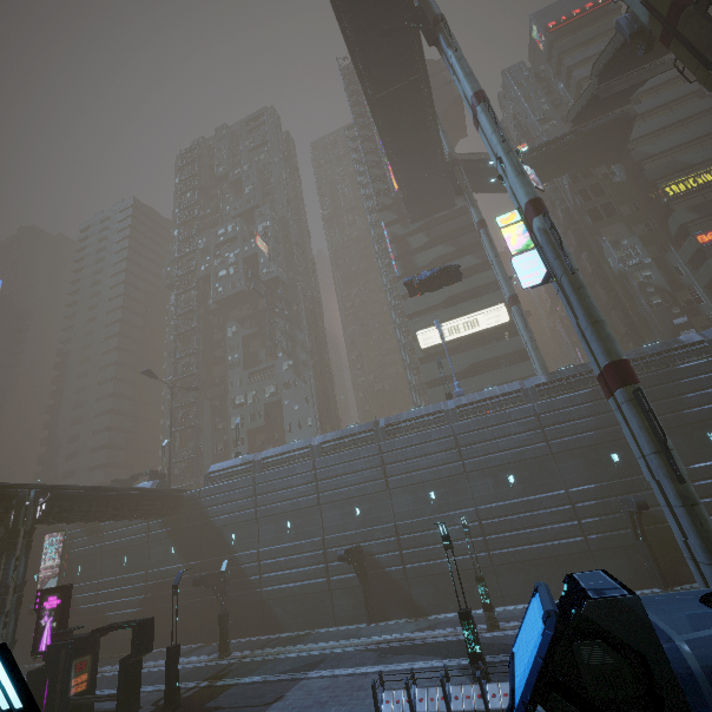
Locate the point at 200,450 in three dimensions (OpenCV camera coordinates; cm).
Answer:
(-2172, 1323, 5282)

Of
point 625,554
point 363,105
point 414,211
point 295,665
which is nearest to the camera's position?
point 295,665

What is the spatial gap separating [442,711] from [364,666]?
25.0ft

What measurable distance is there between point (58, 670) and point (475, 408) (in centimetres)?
2895

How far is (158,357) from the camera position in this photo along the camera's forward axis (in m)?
77.4

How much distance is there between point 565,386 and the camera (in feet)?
90.5

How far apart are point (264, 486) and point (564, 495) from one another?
23.2 meters

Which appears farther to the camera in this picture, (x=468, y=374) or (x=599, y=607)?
(x=468, y=374)

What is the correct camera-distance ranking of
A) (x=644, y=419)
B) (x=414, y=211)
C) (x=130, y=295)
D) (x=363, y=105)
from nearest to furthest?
(x=644, y=419) → (x=414, y=211) → (x=363, y=105) → (x=130, y=295)

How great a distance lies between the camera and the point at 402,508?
28.6 meters

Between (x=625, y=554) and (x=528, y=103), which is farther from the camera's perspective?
(x=528, y=103)

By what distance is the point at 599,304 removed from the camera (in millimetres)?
44359

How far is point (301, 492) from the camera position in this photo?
31.7 m

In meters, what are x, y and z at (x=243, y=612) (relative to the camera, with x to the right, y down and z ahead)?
(-9.01, 20.43, 30.37)

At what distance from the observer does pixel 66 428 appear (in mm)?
66609

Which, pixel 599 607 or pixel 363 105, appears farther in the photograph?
pixel 363 105

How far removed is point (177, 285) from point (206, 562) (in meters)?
47.5

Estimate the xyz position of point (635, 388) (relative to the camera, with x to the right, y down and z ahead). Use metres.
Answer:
(10.77, 1.24, 14.63)

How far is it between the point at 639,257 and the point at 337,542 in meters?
40.3

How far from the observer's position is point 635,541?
22.9 metres

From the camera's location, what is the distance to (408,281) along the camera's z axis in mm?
29905

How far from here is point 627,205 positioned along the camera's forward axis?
42.5 meters

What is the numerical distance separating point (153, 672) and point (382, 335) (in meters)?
61.9
